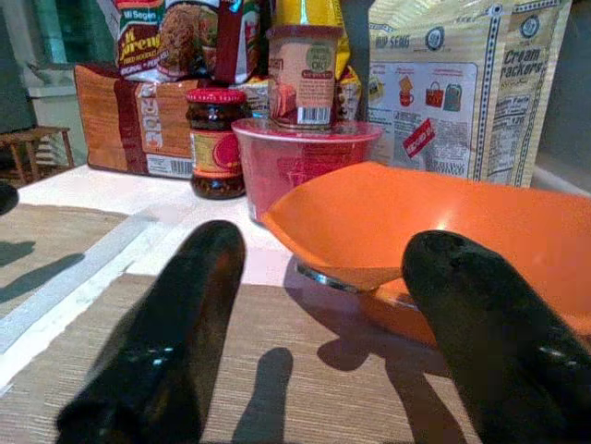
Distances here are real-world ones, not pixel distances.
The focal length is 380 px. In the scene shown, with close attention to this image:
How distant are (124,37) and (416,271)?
436 mm

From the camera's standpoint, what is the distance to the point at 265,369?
0.173 m

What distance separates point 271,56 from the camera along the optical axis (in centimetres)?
30.9

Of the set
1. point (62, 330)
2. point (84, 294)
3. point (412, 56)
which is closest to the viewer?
point (62, 330)

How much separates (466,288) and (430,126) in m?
0.270

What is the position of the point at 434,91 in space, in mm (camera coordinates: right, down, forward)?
(113, -104, 301)

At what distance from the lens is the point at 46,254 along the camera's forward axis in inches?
10.50

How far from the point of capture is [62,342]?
18.6 cm

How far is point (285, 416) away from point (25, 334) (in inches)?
5.59

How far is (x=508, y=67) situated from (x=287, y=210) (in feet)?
0.658

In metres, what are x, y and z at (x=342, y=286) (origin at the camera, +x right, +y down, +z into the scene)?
(0.014, 0.020, 0.114)

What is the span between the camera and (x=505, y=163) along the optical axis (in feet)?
1.031

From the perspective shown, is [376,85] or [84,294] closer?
[84,294]

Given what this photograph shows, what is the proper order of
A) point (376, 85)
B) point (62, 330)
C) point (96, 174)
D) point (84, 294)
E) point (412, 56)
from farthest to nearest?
1. point (96, 174)
2. point (376, 85)
3. point (412, 56)
4. point (84, 294)
5. point (62, 330)

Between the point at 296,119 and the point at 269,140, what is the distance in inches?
1.77

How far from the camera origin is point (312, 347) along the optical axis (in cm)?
18.8

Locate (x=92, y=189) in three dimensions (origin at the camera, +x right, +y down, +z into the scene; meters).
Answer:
(-0.223, -0.034, 0.411)

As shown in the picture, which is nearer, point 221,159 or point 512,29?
point 512,29

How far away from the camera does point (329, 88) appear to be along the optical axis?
0.310 m

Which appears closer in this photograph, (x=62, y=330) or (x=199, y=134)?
(x=62, y=330)

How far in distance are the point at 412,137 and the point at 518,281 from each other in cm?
28.8

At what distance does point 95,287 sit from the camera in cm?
23.2

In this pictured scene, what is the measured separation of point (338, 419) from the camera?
149 millimetres
